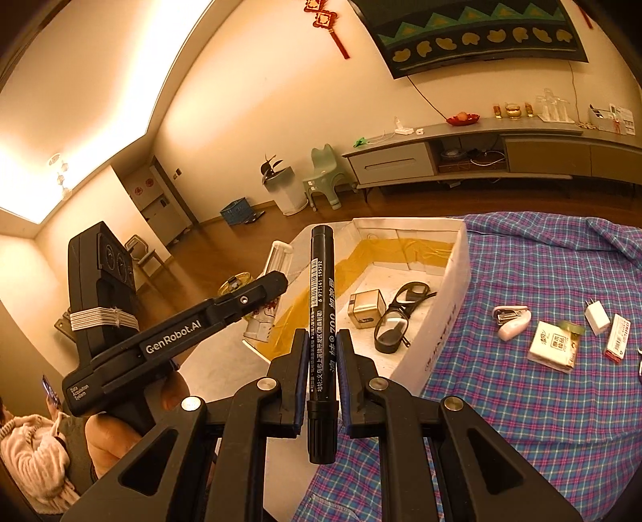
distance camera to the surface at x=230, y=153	2.82 m.
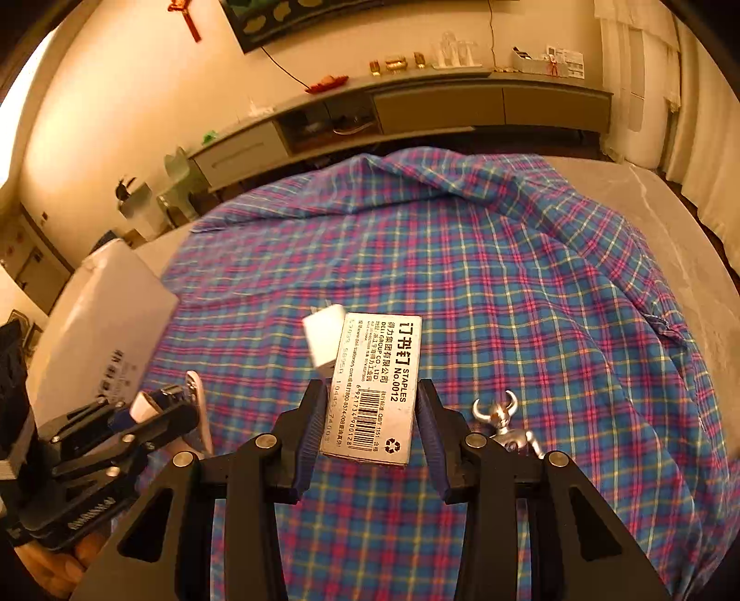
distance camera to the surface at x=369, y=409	0.11 m.
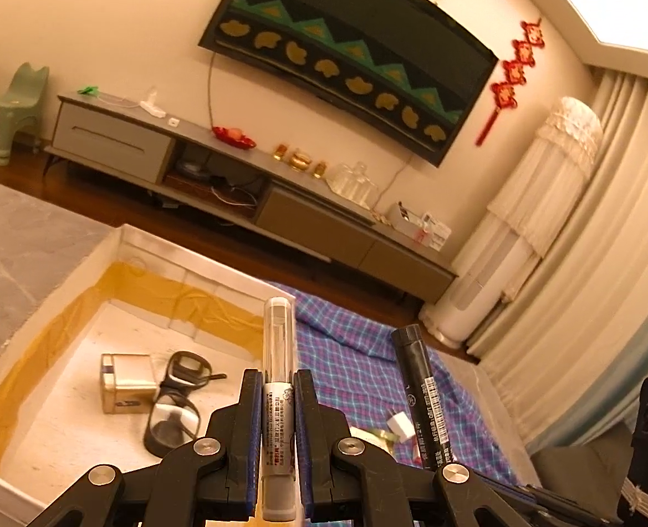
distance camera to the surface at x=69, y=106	1.12 m.
